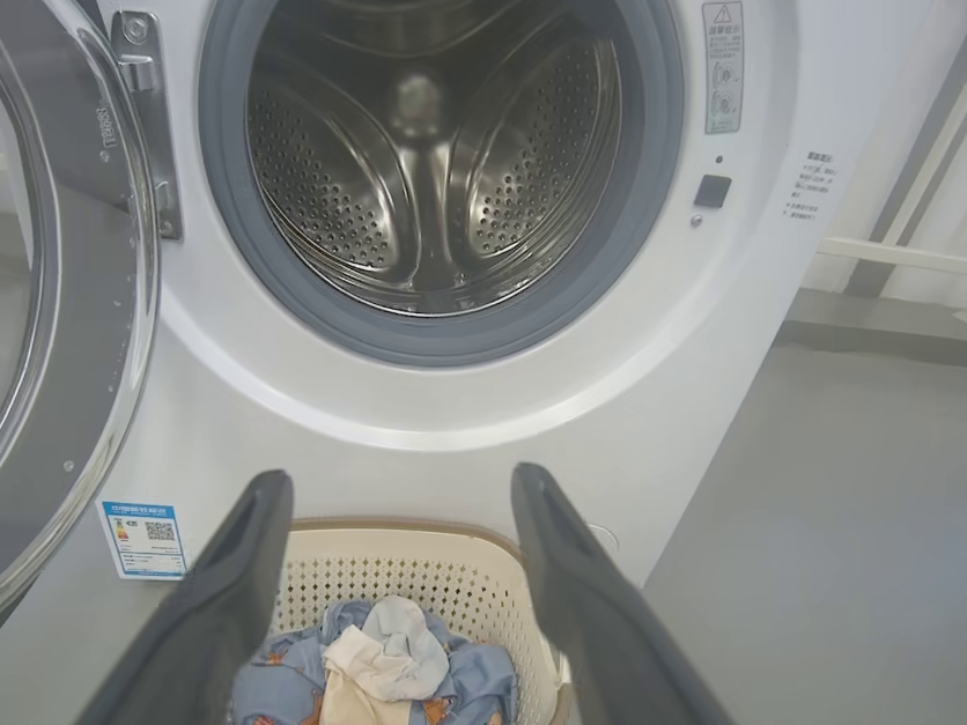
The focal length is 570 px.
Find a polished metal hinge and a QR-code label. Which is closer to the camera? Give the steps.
Polished metal hinge: at (137, 28), depth ~ 32.2 cm
QR-code label: at (142, 529), depth ~ 52.4 cm
Compare the depths: 32.2 < 52.4
Closer to the camera: polished metal hinge
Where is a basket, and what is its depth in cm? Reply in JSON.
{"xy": [450, 566], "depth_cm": 54.3}
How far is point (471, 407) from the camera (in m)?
0.490
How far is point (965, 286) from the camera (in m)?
1.380
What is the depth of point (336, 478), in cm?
50.3
